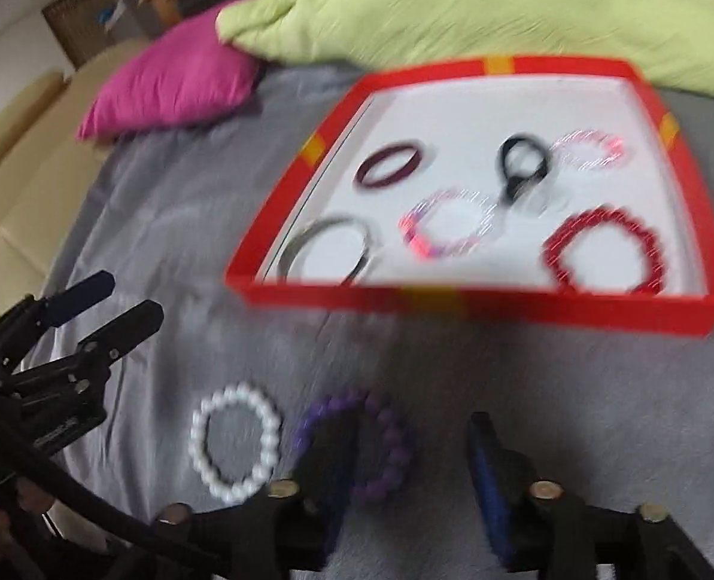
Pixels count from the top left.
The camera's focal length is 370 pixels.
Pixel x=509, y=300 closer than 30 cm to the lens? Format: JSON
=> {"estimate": true}
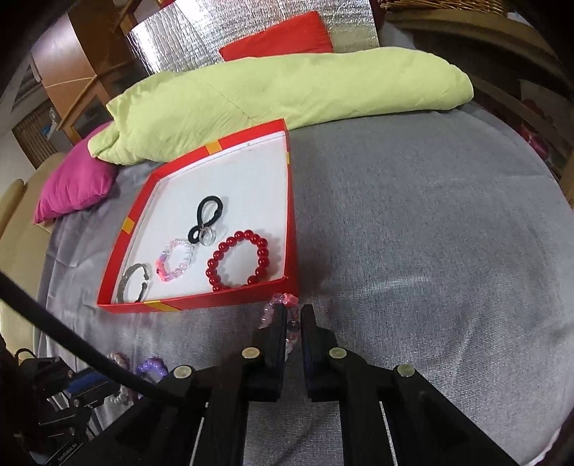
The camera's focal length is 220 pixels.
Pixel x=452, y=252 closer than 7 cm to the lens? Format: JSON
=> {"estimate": false}
